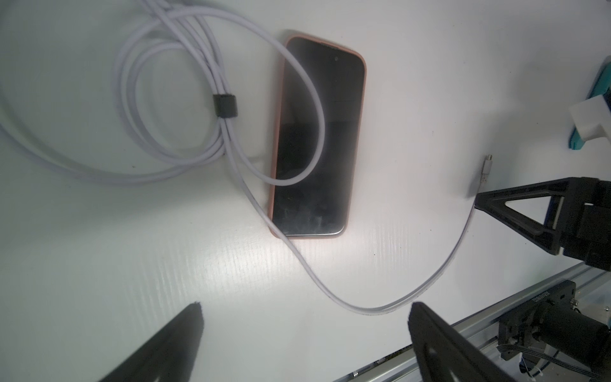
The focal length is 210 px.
Prompt: What about the phone seen at (308,206), within 5.5 cm of the jaw tips? (Y/N)
Response: N

